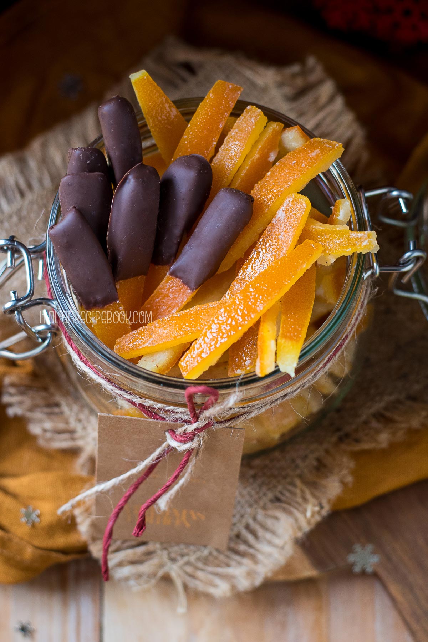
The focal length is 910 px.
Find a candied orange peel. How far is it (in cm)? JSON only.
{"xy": [246, 309], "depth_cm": 25.8}
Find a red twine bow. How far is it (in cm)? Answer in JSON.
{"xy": [149, 470], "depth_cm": 30.5}
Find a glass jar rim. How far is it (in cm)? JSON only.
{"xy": [241, 379], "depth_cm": 27.0}
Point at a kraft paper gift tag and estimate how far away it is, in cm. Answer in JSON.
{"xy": [190, 501], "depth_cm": 32.8}
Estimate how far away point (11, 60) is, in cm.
42.8
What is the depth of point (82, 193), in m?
0.270
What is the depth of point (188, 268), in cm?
27.0
